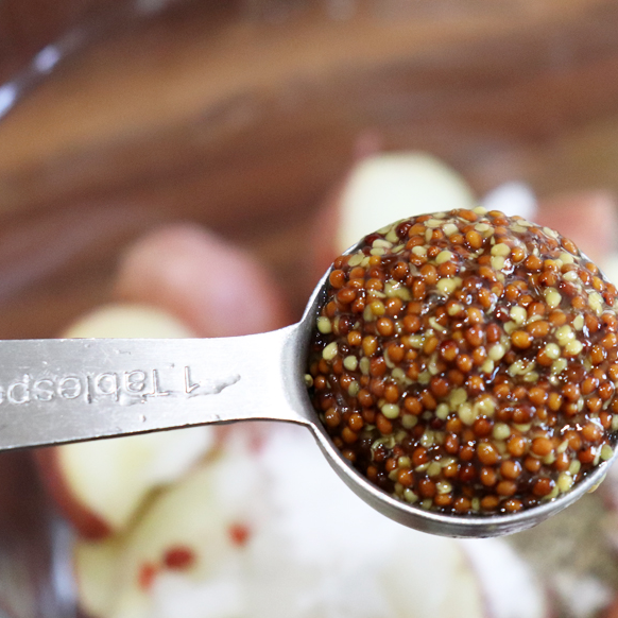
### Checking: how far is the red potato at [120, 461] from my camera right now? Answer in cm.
23.3 cm

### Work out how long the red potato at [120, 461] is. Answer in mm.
43 mm

